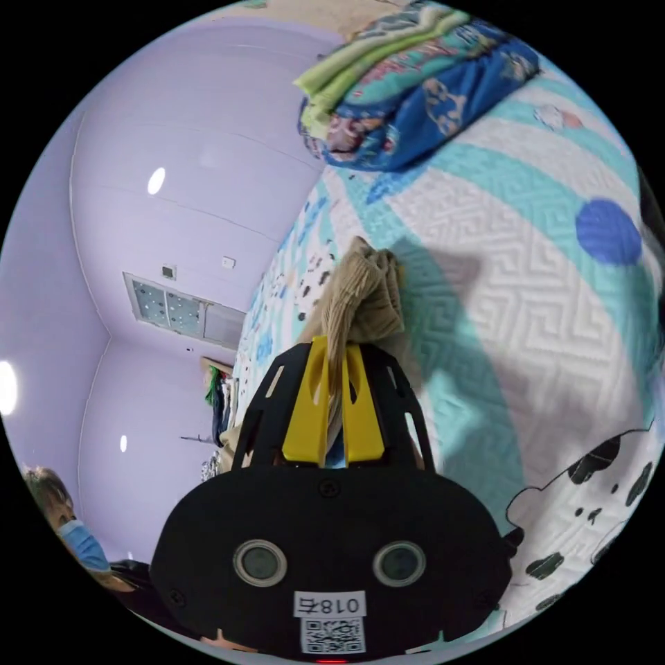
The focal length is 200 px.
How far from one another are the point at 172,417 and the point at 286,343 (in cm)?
309.4

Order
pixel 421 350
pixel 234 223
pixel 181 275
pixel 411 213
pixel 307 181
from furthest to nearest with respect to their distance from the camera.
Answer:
pixel 181 275, pixel 234 223, pixel 307 181, pixel 411 213, pixel 421 350

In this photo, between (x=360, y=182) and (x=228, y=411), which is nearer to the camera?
(x=360, y=182)

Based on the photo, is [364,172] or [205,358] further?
[205,358]

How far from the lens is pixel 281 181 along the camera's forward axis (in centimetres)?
89.2

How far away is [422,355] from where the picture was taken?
163mm

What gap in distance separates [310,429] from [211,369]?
315.6 centimetres

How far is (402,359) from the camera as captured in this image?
18.1 cm

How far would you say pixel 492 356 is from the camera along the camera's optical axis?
11.0cm

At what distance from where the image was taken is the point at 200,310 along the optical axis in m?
1.775

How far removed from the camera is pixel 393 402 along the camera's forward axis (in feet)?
0.251

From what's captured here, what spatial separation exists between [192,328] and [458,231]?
2.646 m

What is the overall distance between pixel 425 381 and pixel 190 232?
5.427ft

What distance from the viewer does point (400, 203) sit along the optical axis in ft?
0.778

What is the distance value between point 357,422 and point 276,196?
4.309ft

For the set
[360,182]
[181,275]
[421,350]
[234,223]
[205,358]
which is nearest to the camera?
[421,350]

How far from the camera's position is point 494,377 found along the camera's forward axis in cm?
10.6

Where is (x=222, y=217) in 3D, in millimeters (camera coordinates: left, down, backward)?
(752, -802, -1029)

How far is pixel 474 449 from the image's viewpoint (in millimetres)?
102

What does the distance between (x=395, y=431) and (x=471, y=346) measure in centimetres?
10.6

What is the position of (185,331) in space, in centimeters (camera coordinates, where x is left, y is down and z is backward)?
(190.0, -8.6, -206.8)

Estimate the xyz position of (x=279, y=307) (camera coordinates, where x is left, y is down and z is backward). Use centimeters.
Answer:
(19.3, -10.8, -66.2)

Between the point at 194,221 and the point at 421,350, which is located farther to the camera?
the point at 194,221
